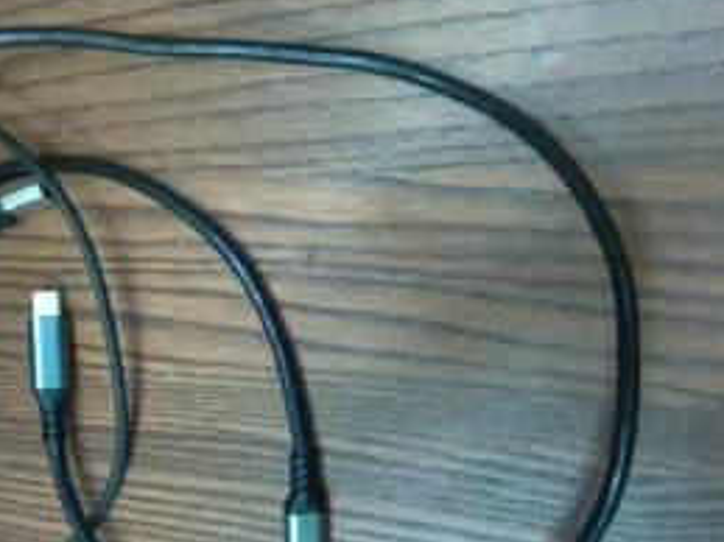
the surface at (76, 219) depth estimate: 246 mm
depth reading for the surface at (289, 118): 230 mm
the surface at (401, 252) distance from viewpoint: 230 mm
the surface at (350, 412) distance from lens: 241 mm
the surface at (420, 266) ↔ the surface at (401, 252) distance: 6 mm
the surface at (239, 40) z-depth: 230 mm
dist the surface at (239, 40) to the surface at (350, 412): 101 mm
